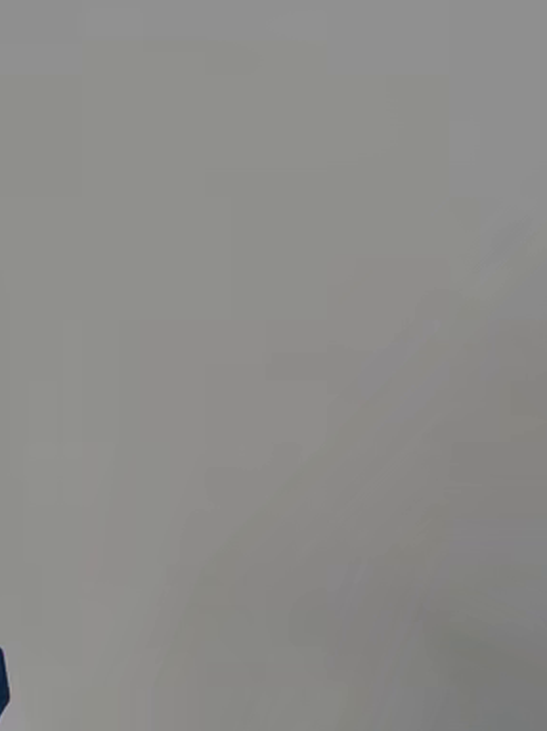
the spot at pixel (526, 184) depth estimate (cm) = 18
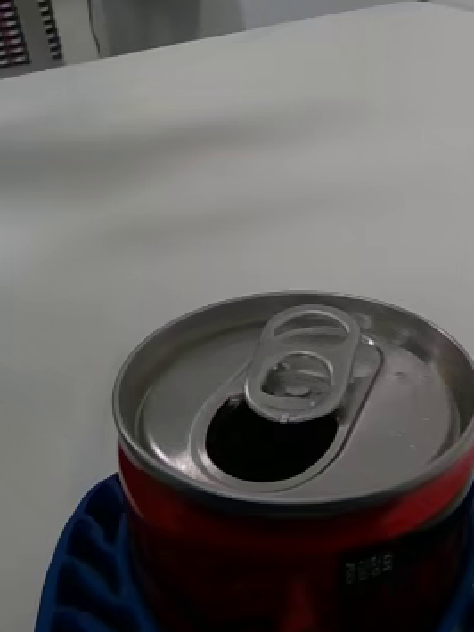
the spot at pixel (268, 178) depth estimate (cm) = 42
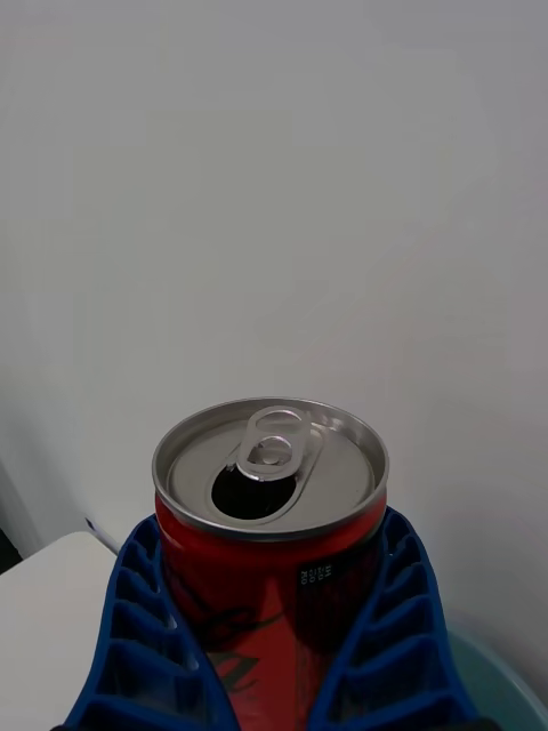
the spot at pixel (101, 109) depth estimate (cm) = 30
